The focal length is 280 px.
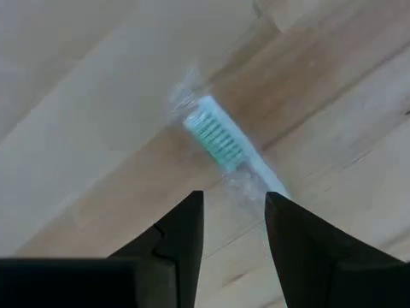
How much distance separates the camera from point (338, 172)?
125mm

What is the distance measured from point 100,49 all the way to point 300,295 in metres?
0.11

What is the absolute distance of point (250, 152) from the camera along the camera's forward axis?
0.404ft

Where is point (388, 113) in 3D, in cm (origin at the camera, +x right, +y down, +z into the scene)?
(7.7, -1.7, 11.5)

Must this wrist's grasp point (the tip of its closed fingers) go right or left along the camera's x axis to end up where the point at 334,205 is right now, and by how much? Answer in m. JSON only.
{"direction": "right", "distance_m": 0.050}

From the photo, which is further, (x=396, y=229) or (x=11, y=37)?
(x=396, y=229)

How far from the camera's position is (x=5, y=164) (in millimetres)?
132

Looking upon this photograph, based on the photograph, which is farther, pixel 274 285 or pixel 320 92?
pixel 274 285

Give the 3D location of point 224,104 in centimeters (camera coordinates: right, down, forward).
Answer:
(0.8, -2.1, 11.7)

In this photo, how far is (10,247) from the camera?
14.9cm

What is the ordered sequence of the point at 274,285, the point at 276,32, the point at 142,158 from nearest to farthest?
the point at 276,32, the point at 142,158, the point at 274,285

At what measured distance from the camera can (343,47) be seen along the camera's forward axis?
107mm

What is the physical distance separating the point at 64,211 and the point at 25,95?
0.191 feet

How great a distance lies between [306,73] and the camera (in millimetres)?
111

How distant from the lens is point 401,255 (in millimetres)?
138

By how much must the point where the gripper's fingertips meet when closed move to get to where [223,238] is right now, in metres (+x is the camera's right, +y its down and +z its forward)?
(-0.003, 0.024, 0.031)

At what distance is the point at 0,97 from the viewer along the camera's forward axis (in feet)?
0.40

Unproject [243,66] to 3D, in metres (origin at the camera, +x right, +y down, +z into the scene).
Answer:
(0.016, -0.035, 0.112)

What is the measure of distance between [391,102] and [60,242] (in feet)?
0.56

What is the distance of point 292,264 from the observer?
7.8 centimetres

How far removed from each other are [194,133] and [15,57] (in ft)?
0.27

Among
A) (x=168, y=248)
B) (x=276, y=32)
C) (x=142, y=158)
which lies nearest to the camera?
(x=168, y=248)

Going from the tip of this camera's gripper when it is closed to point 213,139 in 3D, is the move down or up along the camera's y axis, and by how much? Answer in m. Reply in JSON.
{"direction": "up", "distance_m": 0.025}

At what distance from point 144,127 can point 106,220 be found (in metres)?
0.05

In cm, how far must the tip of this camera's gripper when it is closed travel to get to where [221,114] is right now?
3.7

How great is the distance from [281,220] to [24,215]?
0.426 feet

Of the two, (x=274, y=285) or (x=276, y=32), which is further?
(x=274, y=285)
